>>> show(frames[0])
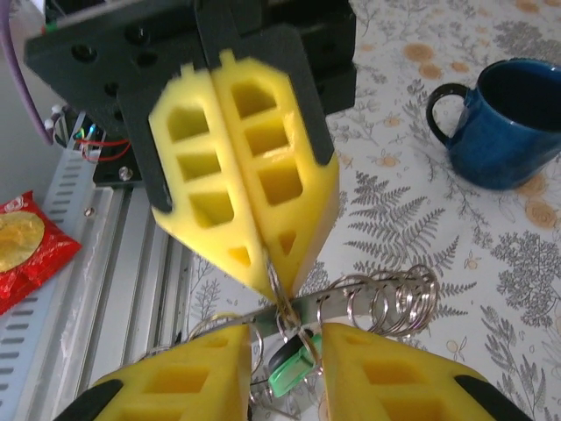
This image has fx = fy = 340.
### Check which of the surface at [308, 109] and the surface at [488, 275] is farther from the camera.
surface at [488, 275]

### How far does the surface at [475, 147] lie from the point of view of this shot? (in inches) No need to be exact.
12

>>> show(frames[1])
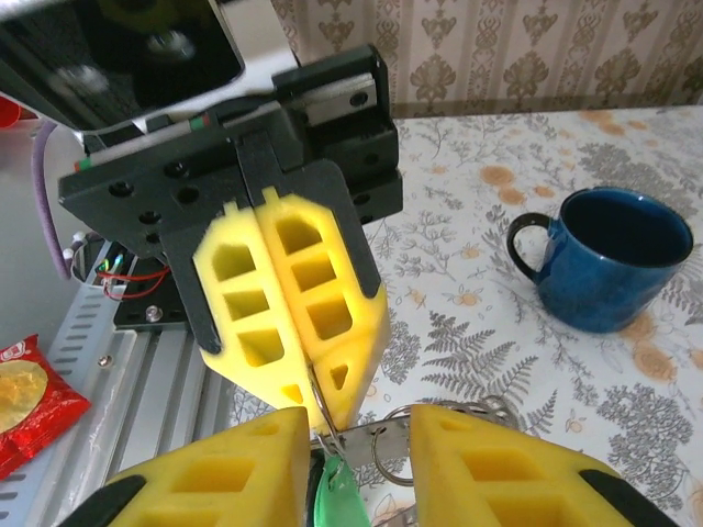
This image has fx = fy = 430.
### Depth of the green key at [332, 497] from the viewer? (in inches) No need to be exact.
4

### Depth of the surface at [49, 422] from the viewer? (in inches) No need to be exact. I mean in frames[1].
11

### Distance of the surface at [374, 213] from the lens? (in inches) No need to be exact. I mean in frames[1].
7

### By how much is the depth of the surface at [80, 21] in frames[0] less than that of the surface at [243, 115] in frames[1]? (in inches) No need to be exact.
1

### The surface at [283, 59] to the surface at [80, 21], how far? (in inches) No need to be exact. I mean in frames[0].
2

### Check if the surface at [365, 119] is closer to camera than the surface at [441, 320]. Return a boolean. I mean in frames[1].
True

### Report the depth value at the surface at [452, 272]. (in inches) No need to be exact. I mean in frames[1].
16

